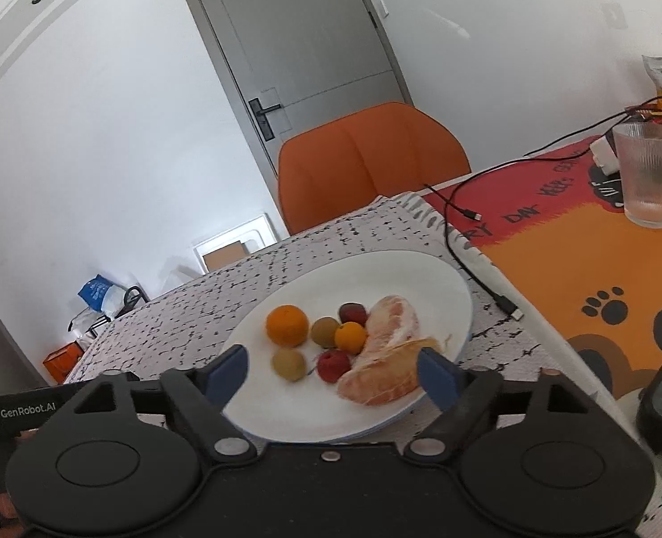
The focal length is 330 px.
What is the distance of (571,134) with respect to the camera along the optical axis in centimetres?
61.7

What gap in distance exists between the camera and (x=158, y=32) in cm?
126.9

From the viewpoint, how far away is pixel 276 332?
0.28m

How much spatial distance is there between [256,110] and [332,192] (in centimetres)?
105.5

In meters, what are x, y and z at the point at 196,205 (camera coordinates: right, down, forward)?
(-0.736, -0.348, 1.704)

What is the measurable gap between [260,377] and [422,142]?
707 millimetres

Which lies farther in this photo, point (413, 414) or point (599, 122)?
point (599, 122)

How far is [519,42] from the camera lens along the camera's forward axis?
0.62 m

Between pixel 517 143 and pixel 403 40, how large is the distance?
2.703 ft

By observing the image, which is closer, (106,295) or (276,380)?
(276,380)

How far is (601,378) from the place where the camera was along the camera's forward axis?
0.15 m

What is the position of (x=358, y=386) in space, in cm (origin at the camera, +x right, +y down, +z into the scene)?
(1.7, 7.1, 19.3)

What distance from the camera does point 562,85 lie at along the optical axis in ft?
1.86

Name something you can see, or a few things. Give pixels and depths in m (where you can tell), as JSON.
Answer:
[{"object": "orange-red mat", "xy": [589, 253], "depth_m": 0.246}, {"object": "ribbed glass", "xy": [647, 177]}, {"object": "small orange fruit", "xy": [351, 337], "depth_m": 0.246}, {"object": "white plate", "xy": [317, 414], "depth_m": 0.215}]

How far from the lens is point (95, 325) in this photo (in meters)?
1.74

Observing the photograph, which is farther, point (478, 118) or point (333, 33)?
point (333, 33)

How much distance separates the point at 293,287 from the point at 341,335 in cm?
9.6

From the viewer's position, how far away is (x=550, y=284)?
0.794 ft
